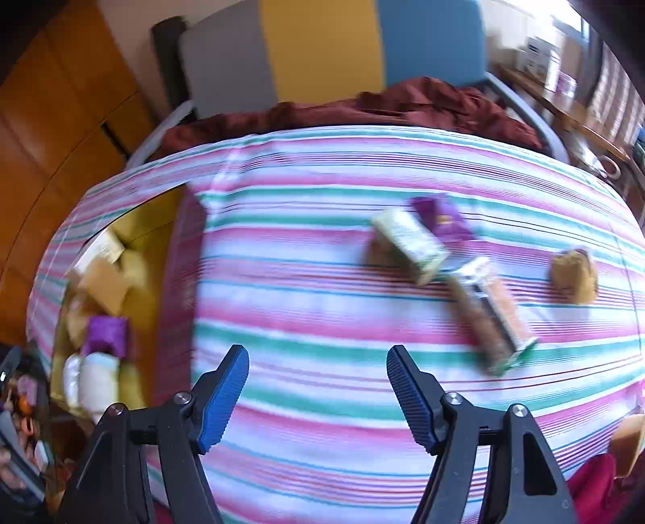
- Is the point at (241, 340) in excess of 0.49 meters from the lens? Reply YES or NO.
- NO.
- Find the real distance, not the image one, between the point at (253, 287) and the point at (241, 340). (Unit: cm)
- 5.1 centimeters.
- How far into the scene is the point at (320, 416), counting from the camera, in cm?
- 16.8 centimeters.
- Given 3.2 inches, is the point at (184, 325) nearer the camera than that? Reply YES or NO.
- NO.
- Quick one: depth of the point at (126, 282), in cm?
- 26.6 centimeters.
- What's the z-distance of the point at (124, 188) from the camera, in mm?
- 421 millimeters.
